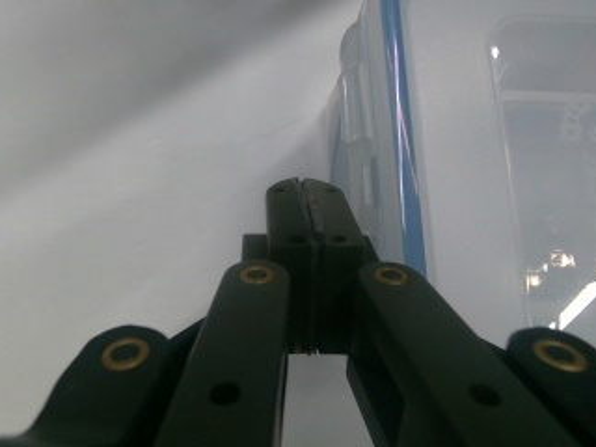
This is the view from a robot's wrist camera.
Q1. does the spot at pixel column 474, row 287 exceed 7 cm in distance from the camera
A1. Yes

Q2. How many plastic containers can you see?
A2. You can see one plastic container.

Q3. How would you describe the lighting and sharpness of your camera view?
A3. Dim and slightly blurry

Q4. Give the depth of the box seen at column 475, row 159 relative to the camera. I need it in centimetres. Leave out the unit.
A4. 16.8

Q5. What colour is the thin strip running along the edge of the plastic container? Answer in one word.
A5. Blue

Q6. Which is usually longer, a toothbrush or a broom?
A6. A broom is usually much longer than a toothbrush.

